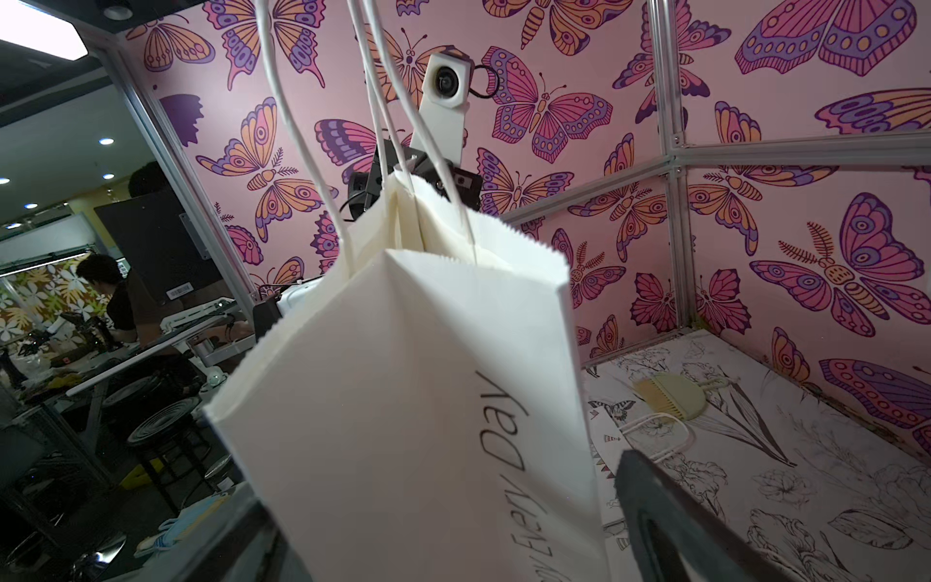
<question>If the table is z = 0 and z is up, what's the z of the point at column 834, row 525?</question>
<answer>Its height is 0.0 centimeters.</answer>
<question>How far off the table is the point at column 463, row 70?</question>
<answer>Its height is 59.1 centimeters.</answer>
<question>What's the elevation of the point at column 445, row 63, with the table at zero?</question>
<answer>It's 60.0 centimeters up.</answer>
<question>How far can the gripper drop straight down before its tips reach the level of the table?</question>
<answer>I'd estimate 46.3 centimeters.</answer>
